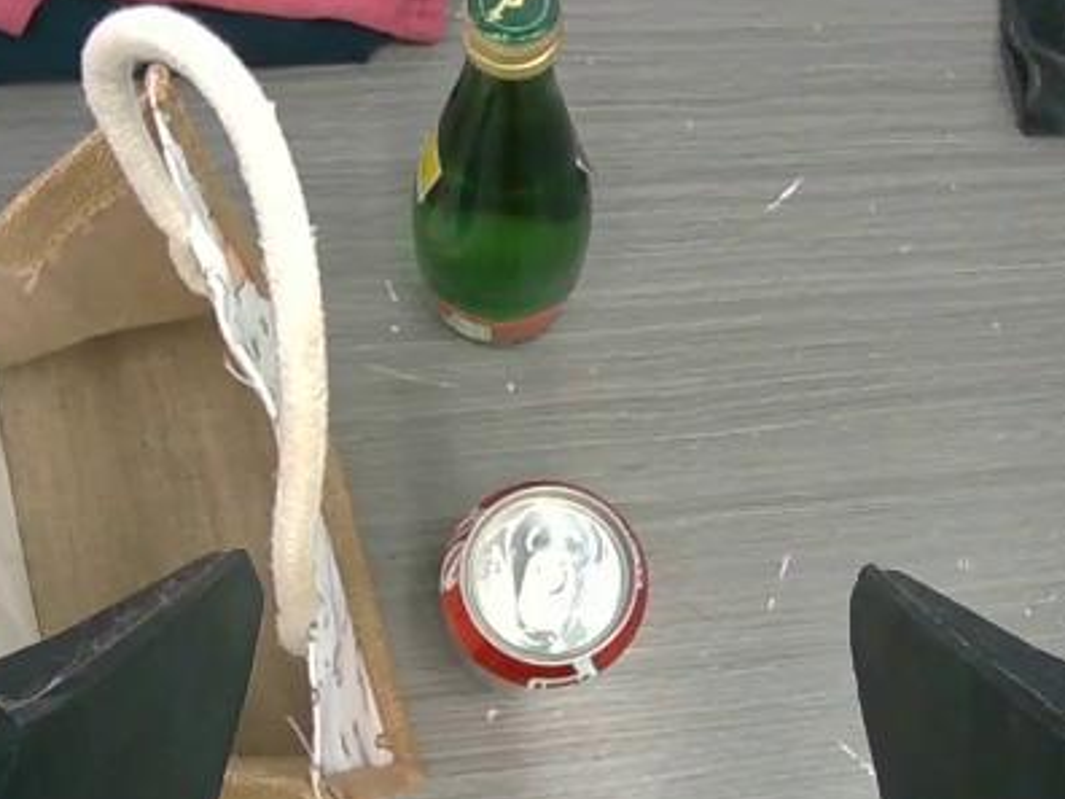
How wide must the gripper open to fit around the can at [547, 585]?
6.2 centimetres
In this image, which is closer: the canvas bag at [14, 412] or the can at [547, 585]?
the can
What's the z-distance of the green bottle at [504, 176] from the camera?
33.6 centimetres
